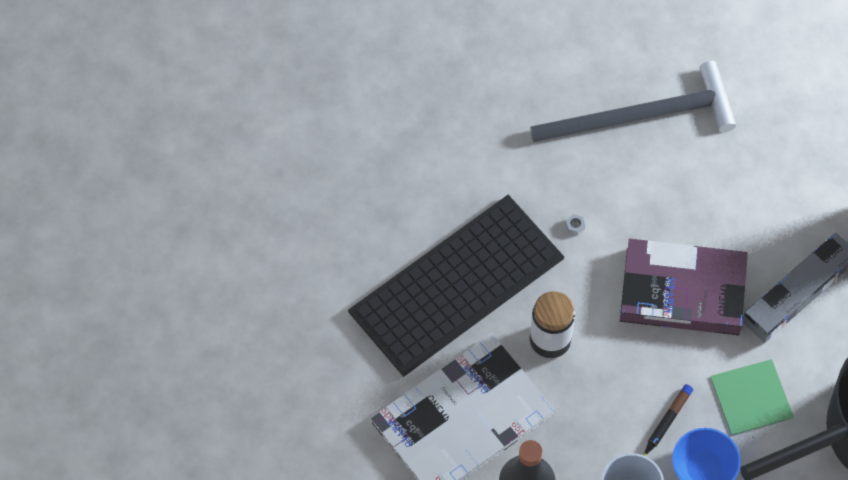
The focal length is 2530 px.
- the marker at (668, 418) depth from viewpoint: 3.60 meters
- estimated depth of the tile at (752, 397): 3.63 meters
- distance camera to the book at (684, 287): 3.67 meters
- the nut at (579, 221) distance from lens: 3.75 meters
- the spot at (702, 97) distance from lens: 3.81 meters
